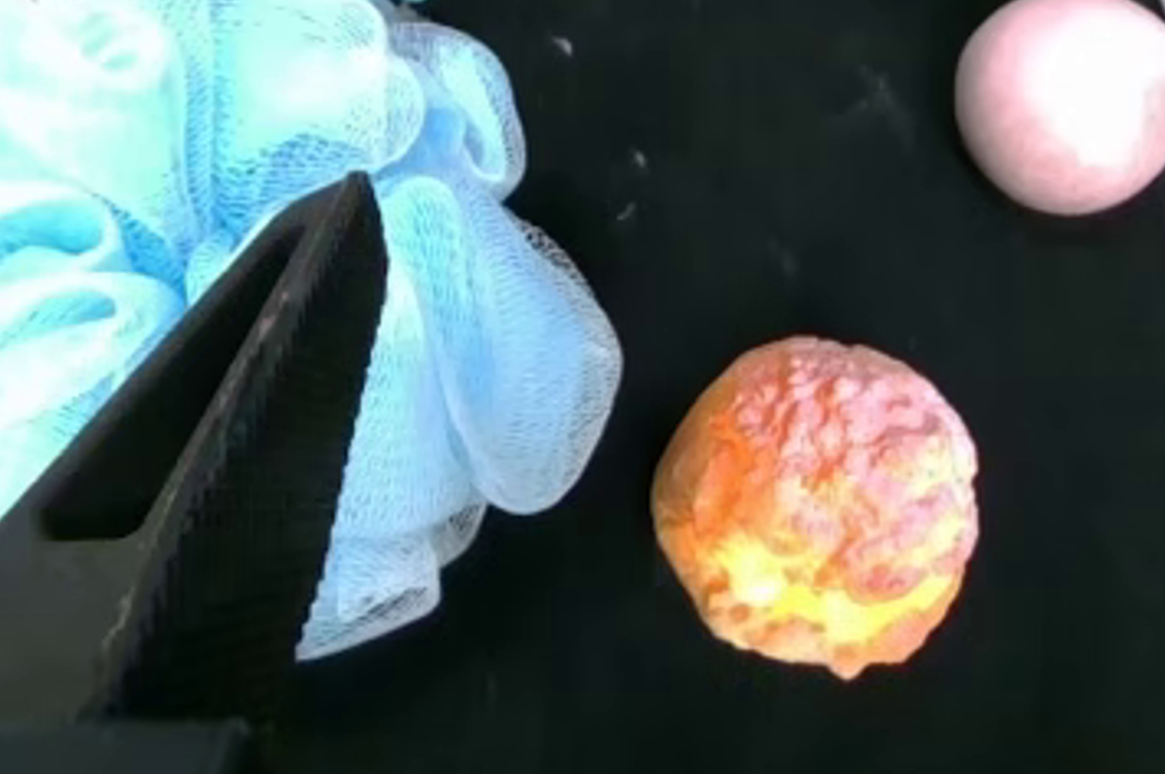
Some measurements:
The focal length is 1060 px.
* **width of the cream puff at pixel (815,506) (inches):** 2.9
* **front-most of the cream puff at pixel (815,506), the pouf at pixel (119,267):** pouf
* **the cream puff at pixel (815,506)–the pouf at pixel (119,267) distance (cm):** 14.1
